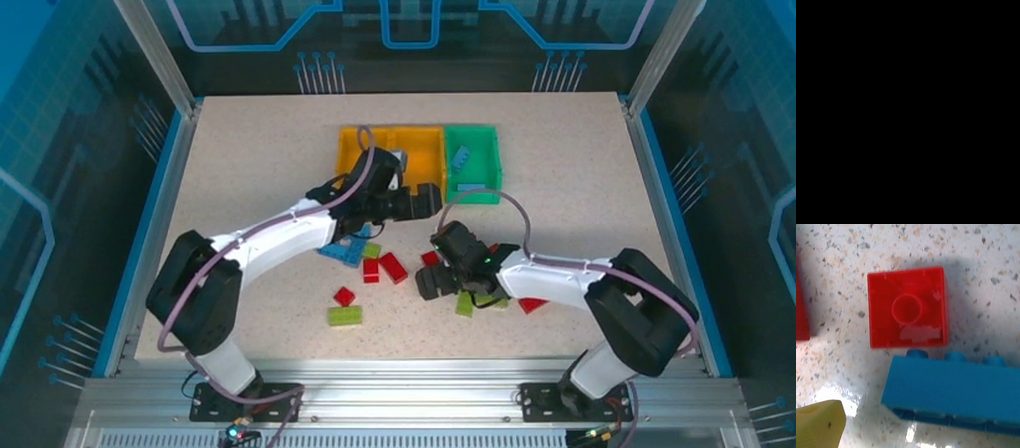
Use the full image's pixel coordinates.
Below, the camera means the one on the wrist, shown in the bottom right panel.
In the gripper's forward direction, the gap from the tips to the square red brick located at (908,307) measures 2 centimetres.
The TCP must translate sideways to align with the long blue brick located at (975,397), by 1 centimetre right.
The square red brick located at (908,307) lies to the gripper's left.
